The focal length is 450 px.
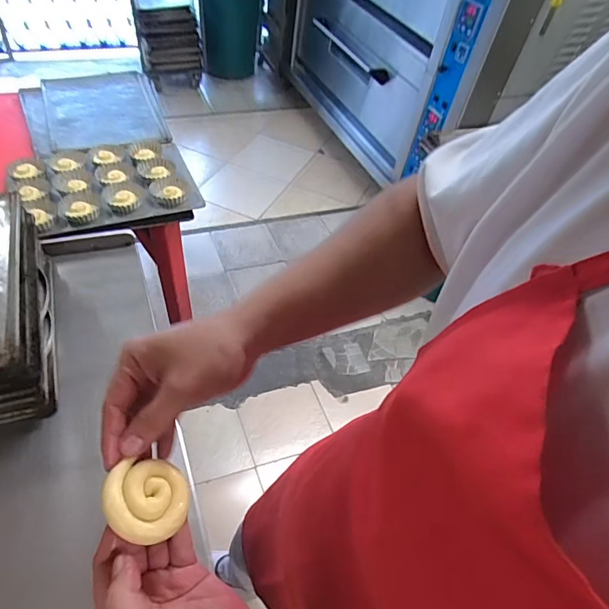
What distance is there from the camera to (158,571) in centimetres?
30.2

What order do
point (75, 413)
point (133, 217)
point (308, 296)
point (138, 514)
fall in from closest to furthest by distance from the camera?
1. point (138, 514)
2. point (308, 296)
3. point (75, 413)
4. point (133, 217)

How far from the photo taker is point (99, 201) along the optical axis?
109.2cm

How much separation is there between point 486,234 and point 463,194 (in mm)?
43

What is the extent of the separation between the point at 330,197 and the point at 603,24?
51.91 inches

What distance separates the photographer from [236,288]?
1.930 m

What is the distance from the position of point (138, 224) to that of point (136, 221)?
0.013 meters

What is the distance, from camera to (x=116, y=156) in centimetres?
126.3

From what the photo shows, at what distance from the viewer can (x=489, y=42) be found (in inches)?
71.49

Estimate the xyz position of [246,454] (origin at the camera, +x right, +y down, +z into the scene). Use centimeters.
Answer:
(-19.4, 50.0, 141.6)

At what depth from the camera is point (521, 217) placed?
260 mm

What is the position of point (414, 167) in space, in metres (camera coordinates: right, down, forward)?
(0.499, -0.619, 2.227)

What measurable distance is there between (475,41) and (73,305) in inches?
70.31

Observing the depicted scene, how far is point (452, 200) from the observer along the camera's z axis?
0.314m

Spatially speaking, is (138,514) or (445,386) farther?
(138,514)

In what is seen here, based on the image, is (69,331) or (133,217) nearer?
(69,331)

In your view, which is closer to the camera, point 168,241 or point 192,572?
point 192,572

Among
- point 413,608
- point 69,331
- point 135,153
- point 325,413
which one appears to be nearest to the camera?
point 413,608

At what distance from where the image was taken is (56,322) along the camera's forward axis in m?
0.669

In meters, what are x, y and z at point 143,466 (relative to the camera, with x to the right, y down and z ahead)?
(-0.118, 0.118, 0.303)

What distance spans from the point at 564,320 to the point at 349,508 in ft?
0.608

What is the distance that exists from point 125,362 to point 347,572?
0.213m

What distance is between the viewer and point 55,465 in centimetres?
51.6
